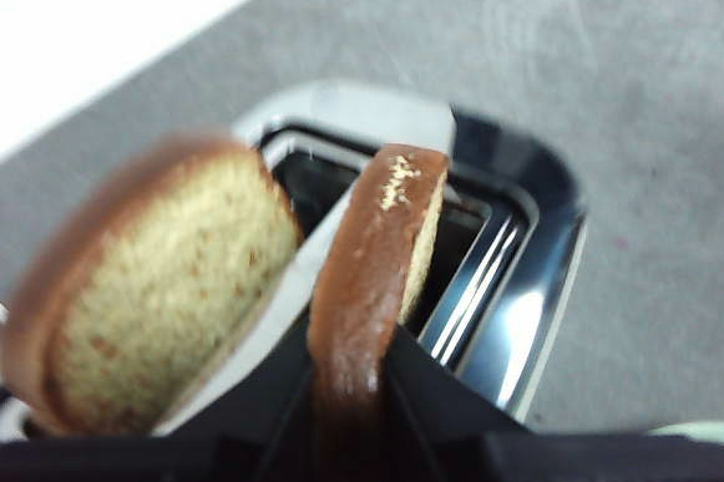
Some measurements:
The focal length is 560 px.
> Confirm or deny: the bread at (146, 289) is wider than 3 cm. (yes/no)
yes
